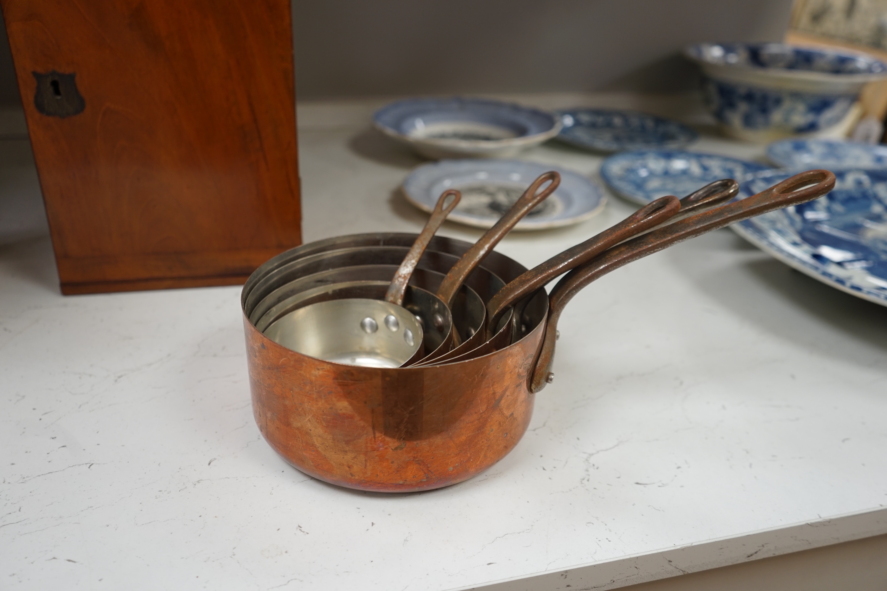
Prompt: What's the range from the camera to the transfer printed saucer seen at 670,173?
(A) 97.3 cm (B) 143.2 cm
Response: (A)

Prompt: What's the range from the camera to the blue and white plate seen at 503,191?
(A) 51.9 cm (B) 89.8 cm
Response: (B)

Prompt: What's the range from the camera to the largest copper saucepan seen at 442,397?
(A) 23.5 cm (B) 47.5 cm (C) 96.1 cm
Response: (B)

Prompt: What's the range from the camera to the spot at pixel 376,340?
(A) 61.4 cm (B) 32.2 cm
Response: (A)

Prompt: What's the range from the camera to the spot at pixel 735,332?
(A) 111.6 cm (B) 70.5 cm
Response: (B)

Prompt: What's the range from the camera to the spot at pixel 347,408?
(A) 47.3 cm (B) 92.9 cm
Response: (A)

